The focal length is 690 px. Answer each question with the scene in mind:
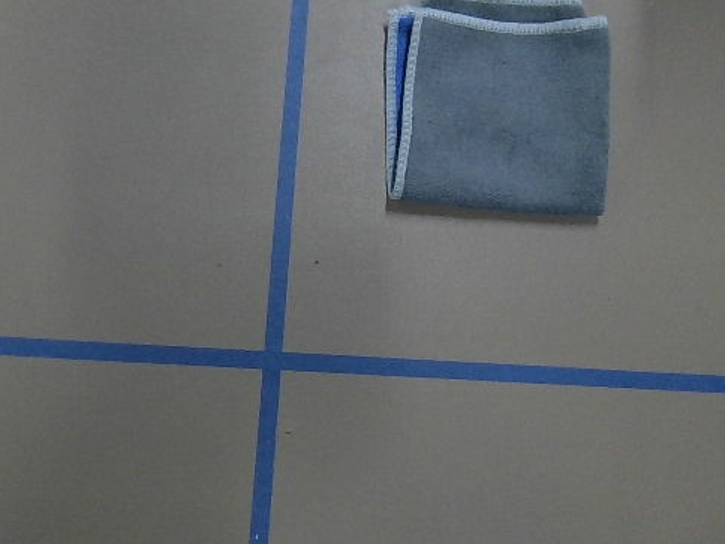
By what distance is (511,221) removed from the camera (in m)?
0.41

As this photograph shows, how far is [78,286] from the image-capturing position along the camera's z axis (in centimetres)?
37.6

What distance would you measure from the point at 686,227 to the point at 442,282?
0.15m

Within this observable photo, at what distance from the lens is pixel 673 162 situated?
1.385 ft

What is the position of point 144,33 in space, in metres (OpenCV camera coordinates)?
(-0.128, -0.140, 0.408)

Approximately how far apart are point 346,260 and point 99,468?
6.82 inches

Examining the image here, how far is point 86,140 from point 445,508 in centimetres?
28.7

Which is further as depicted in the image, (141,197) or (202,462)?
(141,197)

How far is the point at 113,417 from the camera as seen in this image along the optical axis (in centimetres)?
36.4

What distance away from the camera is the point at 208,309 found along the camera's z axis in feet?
1.25

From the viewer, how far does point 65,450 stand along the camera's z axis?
35.9 cm

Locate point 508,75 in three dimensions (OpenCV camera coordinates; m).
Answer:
(0.085, -0.115, 0.411)

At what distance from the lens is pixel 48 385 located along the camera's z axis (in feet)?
1.20

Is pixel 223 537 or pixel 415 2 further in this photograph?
pixel 415 2

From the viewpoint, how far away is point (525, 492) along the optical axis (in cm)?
37.6

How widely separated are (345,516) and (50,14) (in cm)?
33.3

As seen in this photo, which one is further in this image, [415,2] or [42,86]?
[415,2]

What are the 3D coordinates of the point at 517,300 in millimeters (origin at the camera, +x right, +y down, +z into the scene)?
(88, 16, 397)

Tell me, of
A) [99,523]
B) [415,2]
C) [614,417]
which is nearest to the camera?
[99,523]

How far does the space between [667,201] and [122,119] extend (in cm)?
32.2

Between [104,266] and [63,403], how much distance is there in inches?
3.03

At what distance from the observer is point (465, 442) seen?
378 millimetres

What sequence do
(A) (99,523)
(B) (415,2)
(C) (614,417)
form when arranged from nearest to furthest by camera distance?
(A) (99,523), (C) (614,417), (B) (415,2)
